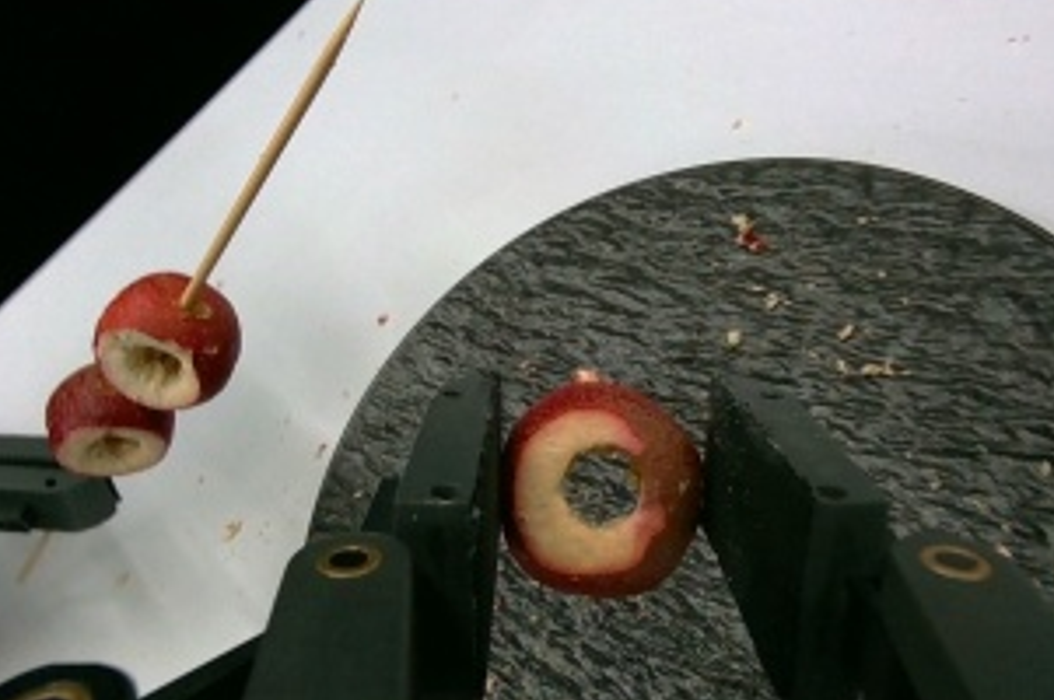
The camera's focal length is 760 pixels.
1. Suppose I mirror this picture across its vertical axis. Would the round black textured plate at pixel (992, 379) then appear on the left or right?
left
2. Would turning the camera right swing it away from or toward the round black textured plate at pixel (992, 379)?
toward
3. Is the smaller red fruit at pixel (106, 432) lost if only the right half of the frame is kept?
yes
